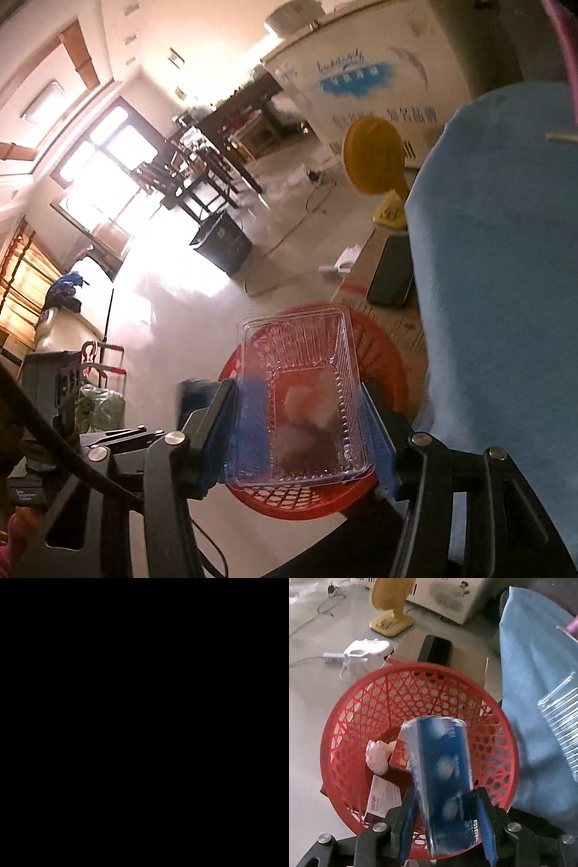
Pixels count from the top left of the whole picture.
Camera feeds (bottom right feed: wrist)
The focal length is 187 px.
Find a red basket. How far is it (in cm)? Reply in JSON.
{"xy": [345, 730], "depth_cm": 20.0}
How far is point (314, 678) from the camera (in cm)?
70.2
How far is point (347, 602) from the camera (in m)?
0.903
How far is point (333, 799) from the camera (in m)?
0.149
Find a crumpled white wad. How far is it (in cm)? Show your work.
Position in the image: (378, 752)
Edges: (373, 772), (382, 741)
Apparent size = √((382 − 373)² + (772 − 741)²) = 32 px
True size ≈ 4.9 cm
Distance = focal length × true size ÷ apparent size = 187 × 4.9 ÷ 32 = 28.6 cm
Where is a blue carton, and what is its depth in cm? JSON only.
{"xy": [442, 776], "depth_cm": 10.5}
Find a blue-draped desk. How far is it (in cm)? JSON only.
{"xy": [533, 682], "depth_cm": 22.5}
